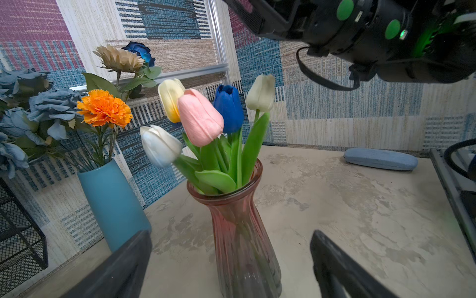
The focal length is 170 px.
[request] Grasp planning: width of the blue case? I need it in centimeters.
[reply] 5.2 centimeters.
[request] Tell me: the white tulip at (162, 146) or the pink tulip at (200, 118), which is nearer the camera?
[reply] The pink tulip.
[request] The blue case vs the blue vase, which is nearer the lens?
[reply] The blue vase.
